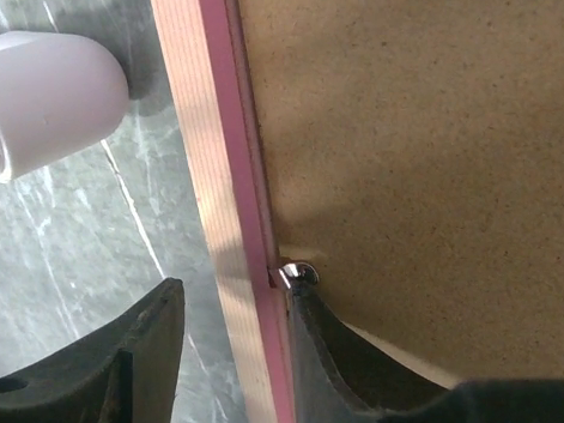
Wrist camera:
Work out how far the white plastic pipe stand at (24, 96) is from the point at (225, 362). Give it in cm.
around 14.1 cm

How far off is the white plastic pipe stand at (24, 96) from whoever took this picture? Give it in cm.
around 13.2 cm

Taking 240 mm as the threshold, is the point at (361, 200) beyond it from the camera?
nope

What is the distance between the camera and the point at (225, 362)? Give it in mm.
around 226 mm

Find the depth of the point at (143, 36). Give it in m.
around 0.153 m

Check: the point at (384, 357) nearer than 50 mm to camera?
nope

